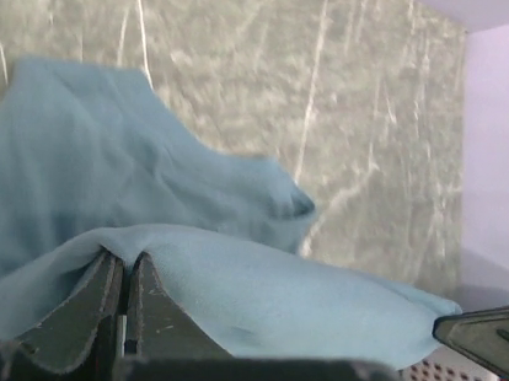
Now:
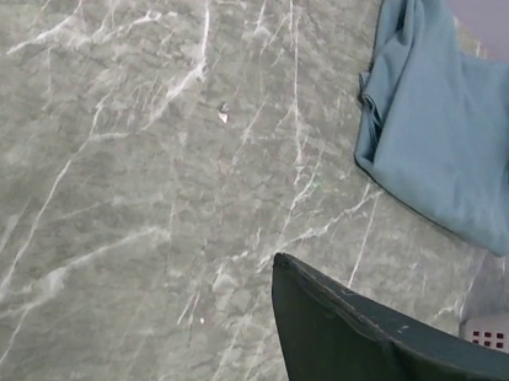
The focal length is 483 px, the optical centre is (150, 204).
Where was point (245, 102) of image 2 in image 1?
hidden
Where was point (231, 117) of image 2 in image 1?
hidden
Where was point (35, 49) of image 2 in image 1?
out of view
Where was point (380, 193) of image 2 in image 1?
hidden
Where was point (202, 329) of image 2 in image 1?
out of view
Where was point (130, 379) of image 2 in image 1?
out of view
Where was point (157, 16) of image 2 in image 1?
out of view
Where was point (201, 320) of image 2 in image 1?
out of view
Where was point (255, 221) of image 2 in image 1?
out of view
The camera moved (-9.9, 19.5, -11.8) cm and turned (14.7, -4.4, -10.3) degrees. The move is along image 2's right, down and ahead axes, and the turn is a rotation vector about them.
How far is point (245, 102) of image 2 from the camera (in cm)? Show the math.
In image 1: hidden, so can't triangulate
Depth ≈ 39.7 cm
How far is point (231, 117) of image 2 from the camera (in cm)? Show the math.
In image 1: hidden, so can't triangulate
Depth ≈ 38.6 cm
